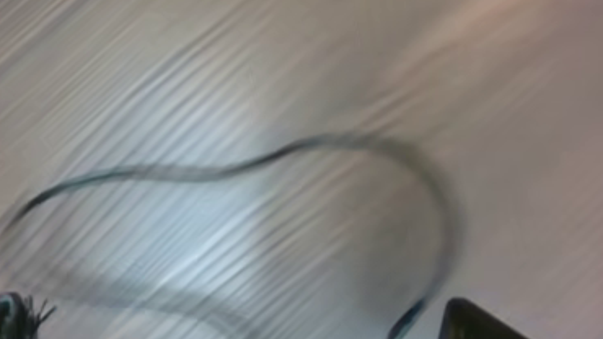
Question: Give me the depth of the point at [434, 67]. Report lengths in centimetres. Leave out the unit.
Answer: 39.9

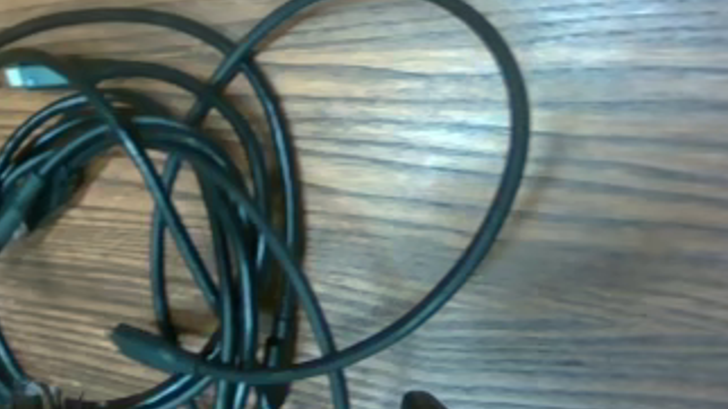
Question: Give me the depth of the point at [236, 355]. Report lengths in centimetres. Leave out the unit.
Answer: 22.5

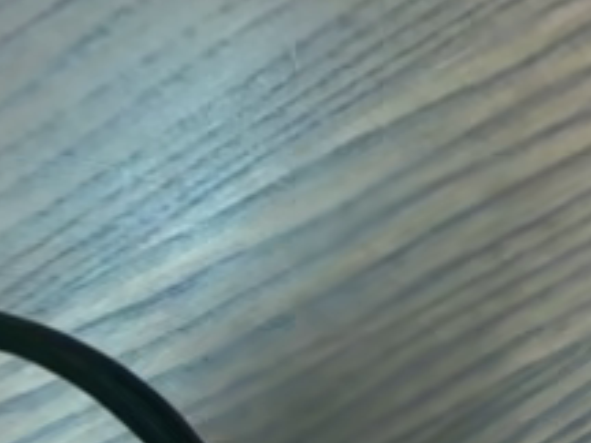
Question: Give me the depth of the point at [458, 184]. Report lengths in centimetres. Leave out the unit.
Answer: 21.5

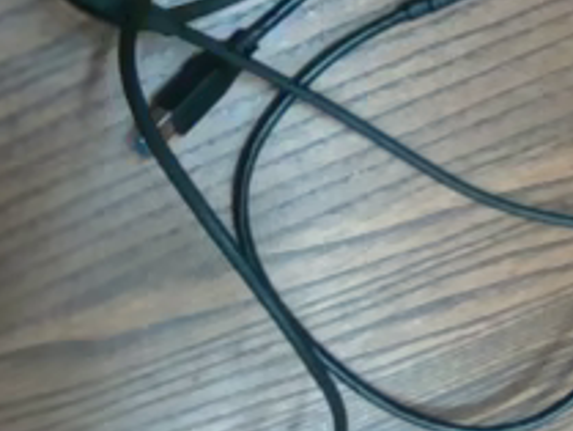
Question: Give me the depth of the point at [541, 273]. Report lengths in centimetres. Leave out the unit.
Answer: 31.8

